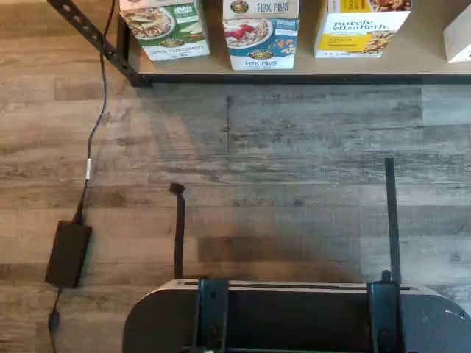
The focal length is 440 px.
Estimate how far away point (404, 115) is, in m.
0.970
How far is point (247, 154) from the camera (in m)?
0.985
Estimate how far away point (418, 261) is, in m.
0.941
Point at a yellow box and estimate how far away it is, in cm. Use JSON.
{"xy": [360, 26], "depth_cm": 75.8}
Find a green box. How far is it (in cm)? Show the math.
Pixel: (167, 29)
Edge pixels: (131, 31), (204, 23)
Size in pixels = sqrt((204 - 131)**2 + (31 - 23)**2) = 73 px
True size ~ 13.1 cm
Depth = focal length * true size / size in pixels = 440 * 13.1 / 73 = 79.0 cm
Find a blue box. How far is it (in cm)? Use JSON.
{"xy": [262, 33], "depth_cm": 76.7}
